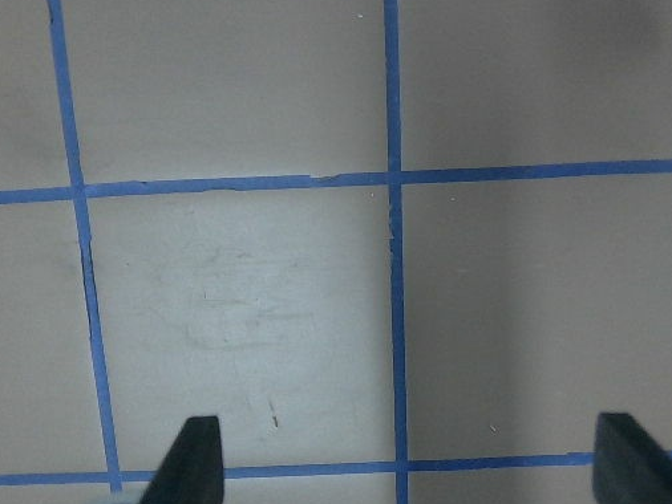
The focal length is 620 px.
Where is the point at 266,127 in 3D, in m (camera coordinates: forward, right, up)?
(0.463, -0.051, 0.091)

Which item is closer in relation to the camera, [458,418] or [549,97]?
[549,97]

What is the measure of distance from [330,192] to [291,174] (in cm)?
3.2

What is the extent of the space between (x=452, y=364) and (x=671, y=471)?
38.3 centimetres

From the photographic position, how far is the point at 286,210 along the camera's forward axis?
473mm

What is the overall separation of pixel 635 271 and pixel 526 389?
0.411 feet

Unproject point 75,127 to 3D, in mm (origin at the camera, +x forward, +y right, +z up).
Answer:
(469, -192, 91)

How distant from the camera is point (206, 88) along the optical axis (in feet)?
1.51

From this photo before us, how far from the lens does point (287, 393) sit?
49.8 centimetres

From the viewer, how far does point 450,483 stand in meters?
0.51

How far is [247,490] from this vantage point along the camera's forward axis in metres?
0.51

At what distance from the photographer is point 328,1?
0.45m

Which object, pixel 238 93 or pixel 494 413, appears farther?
pixel 494 413

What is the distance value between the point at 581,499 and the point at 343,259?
0.28m

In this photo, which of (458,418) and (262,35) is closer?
(262,35)

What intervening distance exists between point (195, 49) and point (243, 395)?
0.27 metres

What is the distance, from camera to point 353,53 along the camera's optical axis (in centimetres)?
45.1

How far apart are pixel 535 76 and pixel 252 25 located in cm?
20.6

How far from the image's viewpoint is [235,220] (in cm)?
47.6

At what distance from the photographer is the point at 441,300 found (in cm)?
48.0

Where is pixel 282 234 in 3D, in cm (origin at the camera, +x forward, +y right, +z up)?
(47.6, -4.1, 1.4)
